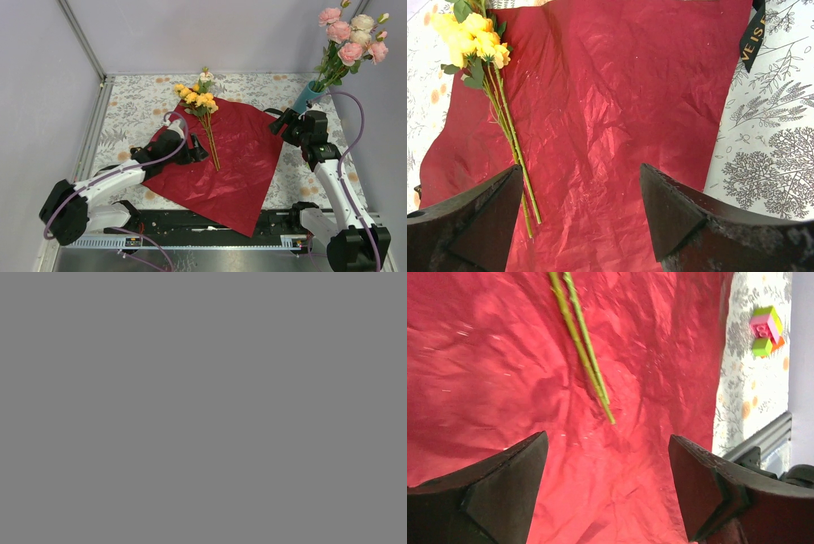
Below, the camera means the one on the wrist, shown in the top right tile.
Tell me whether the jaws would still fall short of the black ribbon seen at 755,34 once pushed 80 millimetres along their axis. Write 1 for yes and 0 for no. 1
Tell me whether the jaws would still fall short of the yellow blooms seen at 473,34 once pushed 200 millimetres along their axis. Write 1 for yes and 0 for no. 1
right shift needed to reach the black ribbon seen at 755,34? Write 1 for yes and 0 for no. 1
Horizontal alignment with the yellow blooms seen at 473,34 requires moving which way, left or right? I'm going with left.
